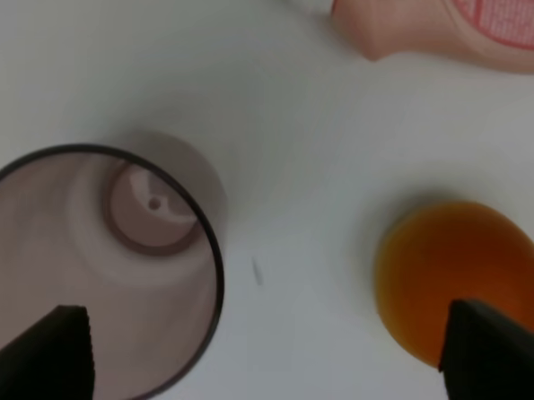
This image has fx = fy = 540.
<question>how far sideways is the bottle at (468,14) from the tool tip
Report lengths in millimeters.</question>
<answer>75 mm to the right</answer>
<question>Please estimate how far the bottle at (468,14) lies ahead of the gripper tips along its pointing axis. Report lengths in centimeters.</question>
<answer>10.2 cm</answer>
